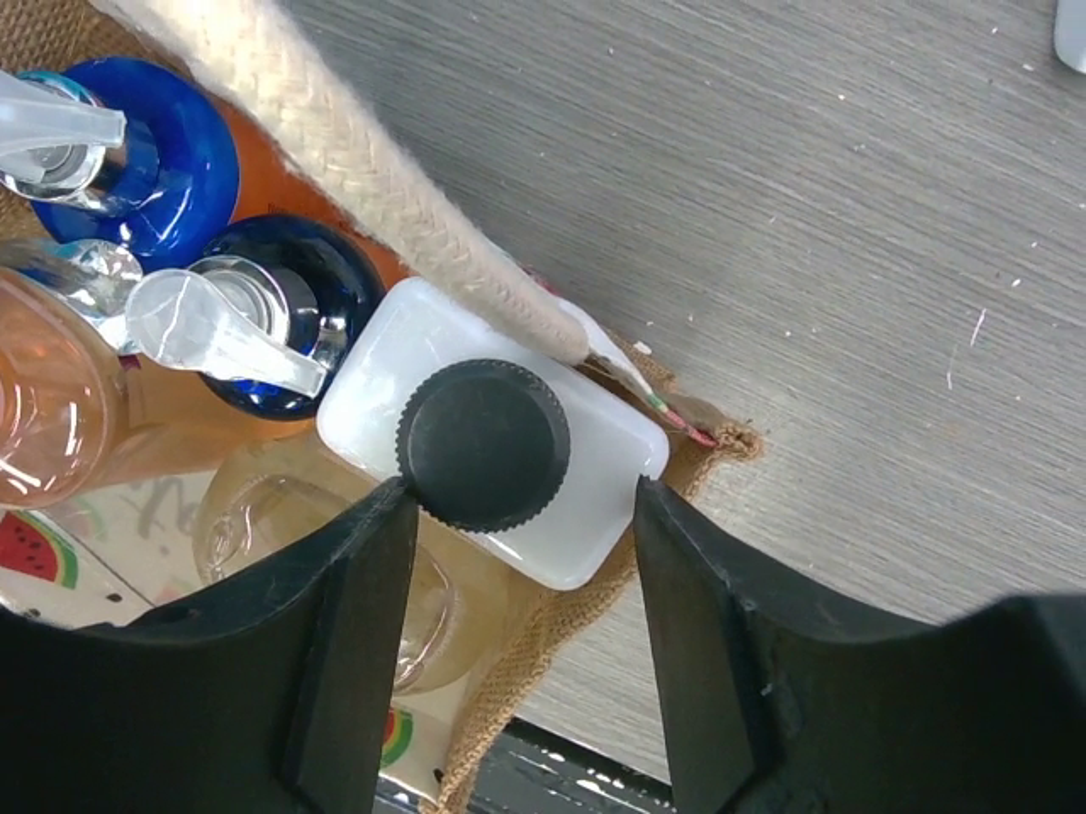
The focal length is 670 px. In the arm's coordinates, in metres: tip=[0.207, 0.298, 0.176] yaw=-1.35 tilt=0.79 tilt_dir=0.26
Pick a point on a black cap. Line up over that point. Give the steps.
Black cap: at (484, 428)
Spot straight below the gripper: (524, 494)
Offset right in the image ≈ -0.006 m
Offset up in the image ≈ 0.017 m
Image right, in the arm's axes = (cos(yaw), sin(yaw)) = (cos(-1.35), sin(-1.35)) = (0.219, -0.976)
Image up, in the arm's axes = (-sin(yaw), cos(yaw)) = (0.976, 0.219)
Move = offset right · image right + offset up · image up = -0.006 · (0.219, -0.976) + 0.017 · (0.976, 0.219) = (0.015, 0.010) m
New position = tip + move = (0.207, 0.298) + (0.015, 0.010) = (0.222, 0.308) m
Length of the move = √(0.015² + 0.010²) = 0.018 m
Lined up before the move (within 0.02 m)? 0.018 < 0.02, so yes
